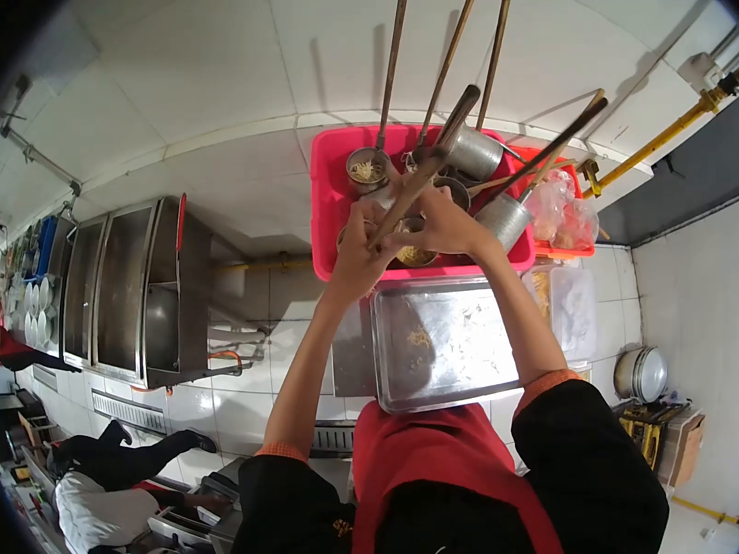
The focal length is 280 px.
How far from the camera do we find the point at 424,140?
0.584m

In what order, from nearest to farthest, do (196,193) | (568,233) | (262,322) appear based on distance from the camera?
(568,233) → (196,193) → (262,322)

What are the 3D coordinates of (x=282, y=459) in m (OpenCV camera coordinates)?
(-0.186, 0.368, 0.471)

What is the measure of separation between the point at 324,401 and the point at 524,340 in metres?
1.312

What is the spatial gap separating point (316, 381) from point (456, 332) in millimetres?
395

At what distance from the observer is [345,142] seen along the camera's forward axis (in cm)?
60.5

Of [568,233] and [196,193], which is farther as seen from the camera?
[196,193]

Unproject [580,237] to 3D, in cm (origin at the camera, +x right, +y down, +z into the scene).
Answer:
(55.3, -11.4, 59.2)

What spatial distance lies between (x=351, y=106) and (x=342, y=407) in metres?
1.393

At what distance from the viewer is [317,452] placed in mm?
1412

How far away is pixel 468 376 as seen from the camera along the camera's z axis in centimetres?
62.0

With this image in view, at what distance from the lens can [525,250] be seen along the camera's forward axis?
549 mm

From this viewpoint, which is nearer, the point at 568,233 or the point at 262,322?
the point at 568,233

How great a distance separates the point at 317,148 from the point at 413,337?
47.7 centimetres

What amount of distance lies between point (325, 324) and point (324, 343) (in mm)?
26

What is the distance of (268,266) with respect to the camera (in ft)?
5.075

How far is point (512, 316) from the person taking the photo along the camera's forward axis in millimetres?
352

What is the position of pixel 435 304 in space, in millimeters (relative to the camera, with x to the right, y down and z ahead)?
(154, 65, 652)

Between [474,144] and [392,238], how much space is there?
0.316 meters

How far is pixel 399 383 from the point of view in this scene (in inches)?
24.06

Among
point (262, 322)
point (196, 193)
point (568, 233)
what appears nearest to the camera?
point (568, 233)

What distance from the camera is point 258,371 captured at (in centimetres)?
147.3
